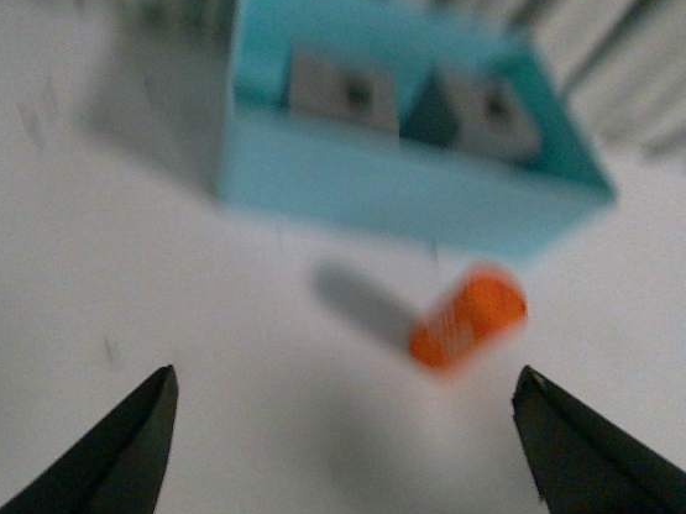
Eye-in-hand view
I need the width of the orange cylinder. In centimeters, please. Digits only.

4.1

